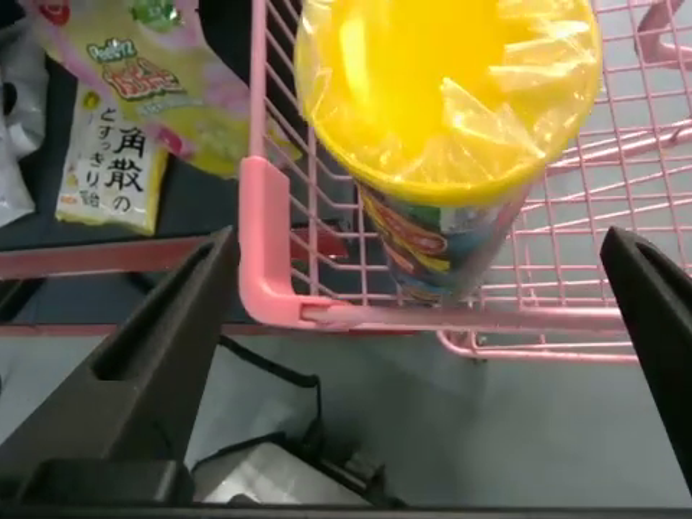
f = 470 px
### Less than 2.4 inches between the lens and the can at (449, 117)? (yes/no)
No.

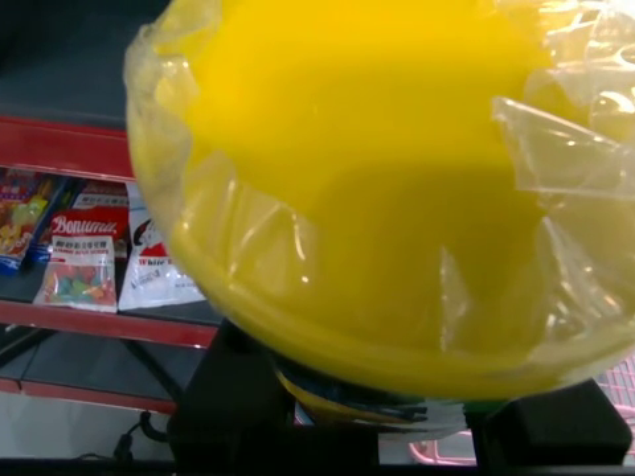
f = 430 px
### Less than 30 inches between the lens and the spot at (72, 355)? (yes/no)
No.

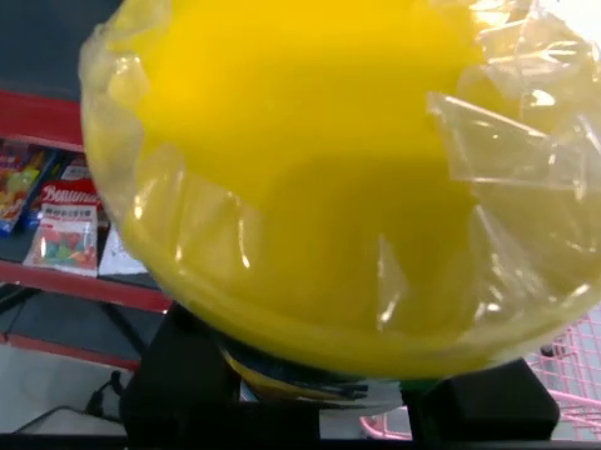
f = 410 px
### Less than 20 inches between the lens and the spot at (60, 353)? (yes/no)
No.

